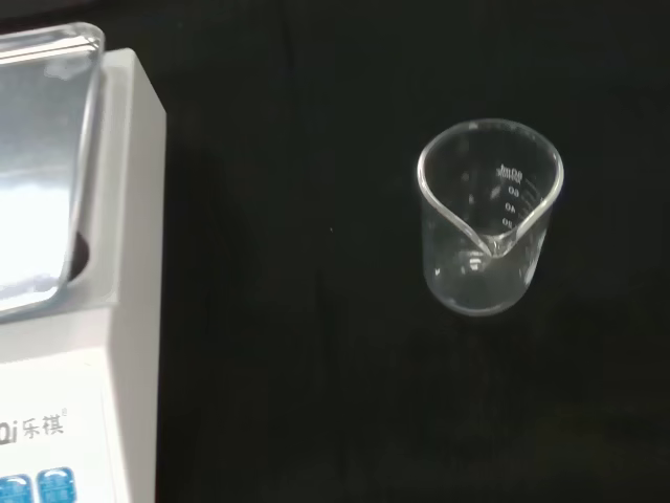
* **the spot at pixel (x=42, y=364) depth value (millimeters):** 241
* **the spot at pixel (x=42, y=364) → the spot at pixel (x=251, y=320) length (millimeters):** 93
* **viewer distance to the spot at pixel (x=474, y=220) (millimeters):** 292
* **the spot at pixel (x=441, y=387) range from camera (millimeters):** 276
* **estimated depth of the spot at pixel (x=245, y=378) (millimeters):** 287
